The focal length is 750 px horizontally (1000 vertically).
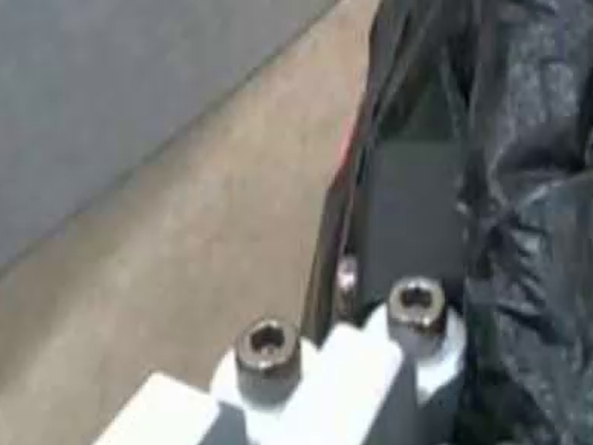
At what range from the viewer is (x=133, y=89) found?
1.814 feet

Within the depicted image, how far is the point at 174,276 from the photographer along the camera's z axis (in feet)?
1.848

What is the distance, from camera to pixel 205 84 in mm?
604

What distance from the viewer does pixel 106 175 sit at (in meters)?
0.582

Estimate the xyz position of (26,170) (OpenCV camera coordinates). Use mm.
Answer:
(-177, -28, 526)

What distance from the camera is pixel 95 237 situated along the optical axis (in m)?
0.579

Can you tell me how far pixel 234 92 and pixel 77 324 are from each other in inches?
7.34

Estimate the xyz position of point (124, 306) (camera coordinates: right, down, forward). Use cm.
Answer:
(-11.8, 4.3, 55.4)

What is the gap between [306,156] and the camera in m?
0.607

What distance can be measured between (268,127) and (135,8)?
0.144 m

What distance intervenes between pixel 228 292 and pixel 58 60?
0.166m

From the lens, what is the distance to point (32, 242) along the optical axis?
569 mm

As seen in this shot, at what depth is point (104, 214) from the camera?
586mm

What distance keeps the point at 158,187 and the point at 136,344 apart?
100 millimetres

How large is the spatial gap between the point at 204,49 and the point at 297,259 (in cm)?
14.1

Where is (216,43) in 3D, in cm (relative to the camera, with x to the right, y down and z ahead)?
(-6.1, -10.5, 58.7)

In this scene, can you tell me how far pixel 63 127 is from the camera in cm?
52.8

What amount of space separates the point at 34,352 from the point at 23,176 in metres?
0.090
